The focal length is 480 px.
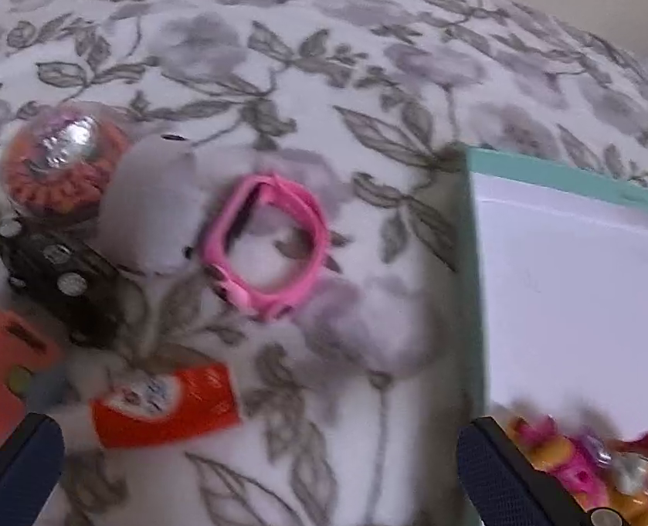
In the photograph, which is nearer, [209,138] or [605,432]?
[605,432]

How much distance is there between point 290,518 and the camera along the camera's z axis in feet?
0.50

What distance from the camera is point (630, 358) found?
0.20 meters

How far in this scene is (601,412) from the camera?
0.596 feet

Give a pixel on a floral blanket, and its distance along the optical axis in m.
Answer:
(248, 507), 0.152 m

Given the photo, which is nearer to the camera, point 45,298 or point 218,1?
point 45,298

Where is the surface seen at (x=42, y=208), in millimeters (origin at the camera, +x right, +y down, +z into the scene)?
(-122, -25, 181)

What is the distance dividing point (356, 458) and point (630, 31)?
48.7 centimetres

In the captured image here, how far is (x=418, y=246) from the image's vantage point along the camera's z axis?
21.8 cm

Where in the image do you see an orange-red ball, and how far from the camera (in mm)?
(62, 160), 196 mm

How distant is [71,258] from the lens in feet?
0.54

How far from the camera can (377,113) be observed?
26.1cm

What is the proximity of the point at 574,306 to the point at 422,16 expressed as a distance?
246 mm

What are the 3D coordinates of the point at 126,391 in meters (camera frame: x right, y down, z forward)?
(-0.068, 0.045, 0.152)

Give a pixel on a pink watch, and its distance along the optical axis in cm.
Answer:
(267,245), 20.9 cm

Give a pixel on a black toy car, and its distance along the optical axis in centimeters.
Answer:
(62,276), 15.6 centimeters

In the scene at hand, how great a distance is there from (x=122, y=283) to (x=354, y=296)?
99 mm

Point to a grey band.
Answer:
[155,206]

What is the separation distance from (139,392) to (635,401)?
0.22m

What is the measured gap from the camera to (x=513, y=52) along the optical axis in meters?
0.32

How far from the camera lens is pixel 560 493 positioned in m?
0.08

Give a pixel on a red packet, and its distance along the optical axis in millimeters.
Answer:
(171, 403), 149 millimeters

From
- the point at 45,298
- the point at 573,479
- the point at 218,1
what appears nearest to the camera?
the point at 573,479
